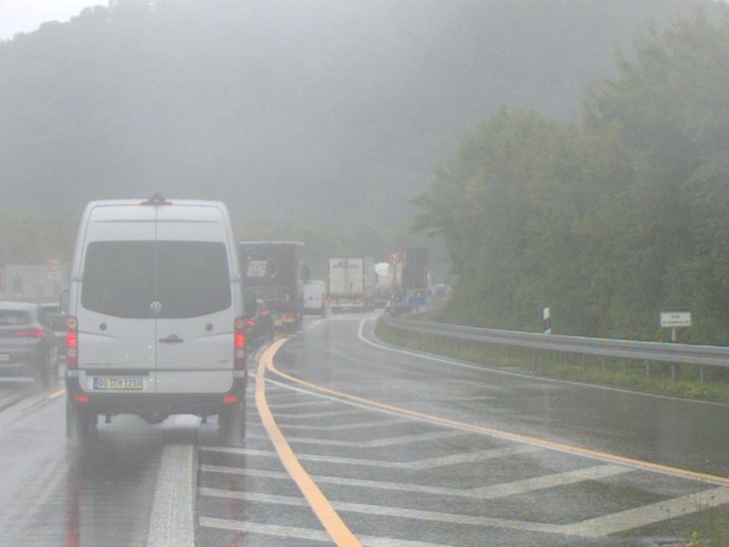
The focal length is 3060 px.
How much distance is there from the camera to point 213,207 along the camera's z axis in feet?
106

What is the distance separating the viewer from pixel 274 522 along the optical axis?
32028 millimetres

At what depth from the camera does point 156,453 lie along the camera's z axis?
32.3 m

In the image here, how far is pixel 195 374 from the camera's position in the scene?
32315 mm

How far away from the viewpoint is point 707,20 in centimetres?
6828

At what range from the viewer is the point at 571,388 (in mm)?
65543

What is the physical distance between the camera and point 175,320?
3215cm
